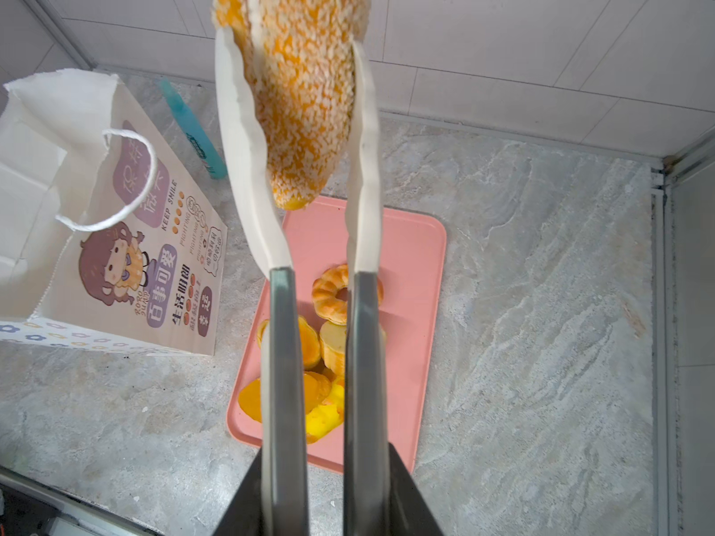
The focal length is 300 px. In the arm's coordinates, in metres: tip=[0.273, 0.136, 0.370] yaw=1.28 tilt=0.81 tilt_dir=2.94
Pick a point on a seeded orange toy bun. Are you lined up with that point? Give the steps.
Seeded orange toy bun: pixel (299, 36)
Where the gripper would land if it went straight down: (323, 462)
Error right in the picture ≈ -0.004 m
Error up in the picture ≈ 0.124 m
Picture right, in the arm's axes = (cos(yaw), sin(yaw)) = (cos(1.28), sin(1.28)) = (0.287, 0.958)
Picture up, in the arm's axes = (-sin(yaw), cos(yaw)) = (-0.958, 0.287)
Move = error right * picture right + error up * picture up = -0.004 * (0.287, 0.958) + 0.124 * (-0.958, 0.287) = (-0.120, 0.032) m
Target = tip + move = (0.273, 0.136) + (-0.120, 0.032) = (0.153, 0.168) m
Distance to move = sqrt((-0.120)^2 + 0.032^2) = 0.124 m
Lined up (within 0.02 m)? 0.124 >= 0.02, so no
